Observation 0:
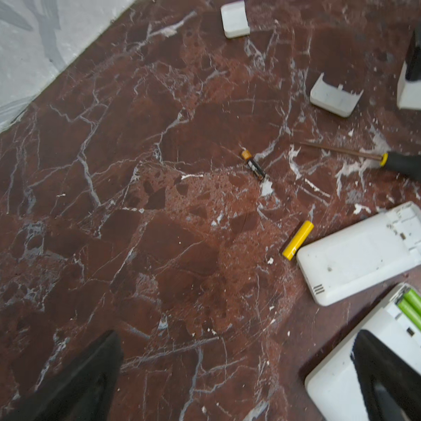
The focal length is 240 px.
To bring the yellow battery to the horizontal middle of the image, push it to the left.
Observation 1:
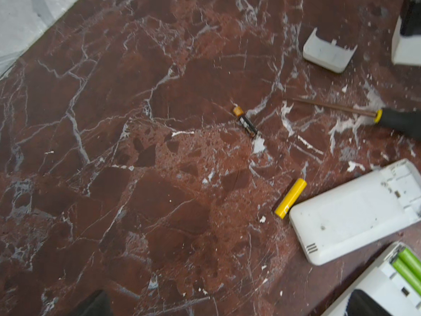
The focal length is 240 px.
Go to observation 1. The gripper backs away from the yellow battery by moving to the left.
